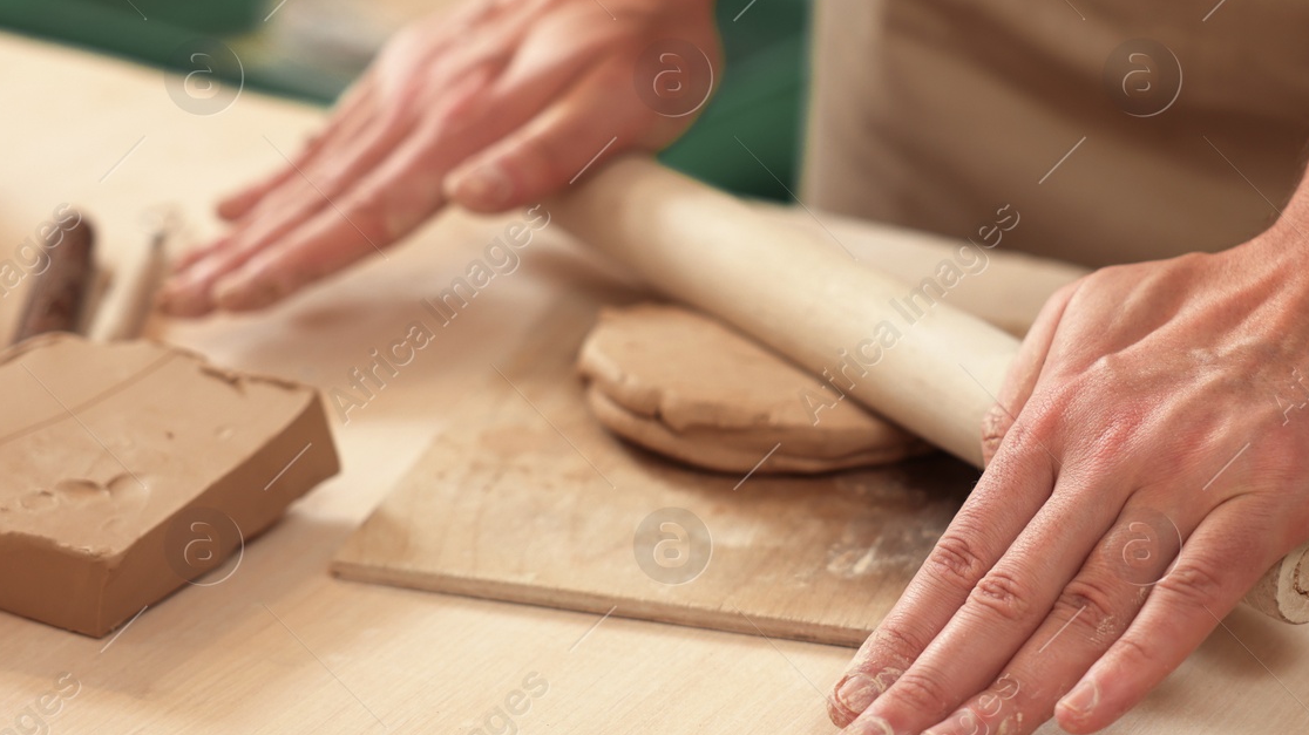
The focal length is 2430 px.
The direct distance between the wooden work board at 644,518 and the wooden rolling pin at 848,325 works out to 11.1 centimetres.
